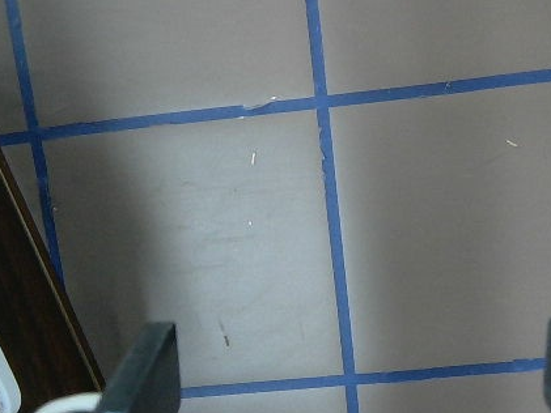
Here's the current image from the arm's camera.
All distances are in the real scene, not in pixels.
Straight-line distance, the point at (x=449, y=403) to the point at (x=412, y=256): 13 centimeters.
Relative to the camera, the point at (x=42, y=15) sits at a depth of 49 centimeters.
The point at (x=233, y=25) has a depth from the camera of 48 centimeters.
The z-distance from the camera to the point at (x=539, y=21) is 45 centimeters.
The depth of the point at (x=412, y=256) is 49 centimeters.
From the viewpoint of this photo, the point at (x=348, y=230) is 50 centimeters away.
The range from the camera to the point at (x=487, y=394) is 51 centimeters.
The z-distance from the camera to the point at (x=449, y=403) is 51 centimeters.
